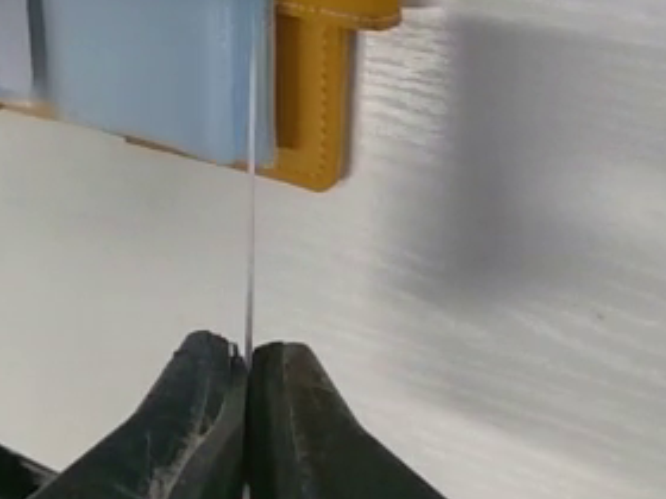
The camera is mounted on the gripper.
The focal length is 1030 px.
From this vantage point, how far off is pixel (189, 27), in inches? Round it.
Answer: ~8in.
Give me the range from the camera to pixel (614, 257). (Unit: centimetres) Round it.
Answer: ~20cm.
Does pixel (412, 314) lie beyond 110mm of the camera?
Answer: Yes.
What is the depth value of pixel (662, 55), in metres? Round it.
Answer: ~0.18m.
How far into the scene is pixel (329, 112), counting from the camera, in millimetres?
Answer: ~214mm.
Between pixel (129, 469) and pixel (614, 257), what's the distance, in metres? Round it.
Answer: ~0.13m.
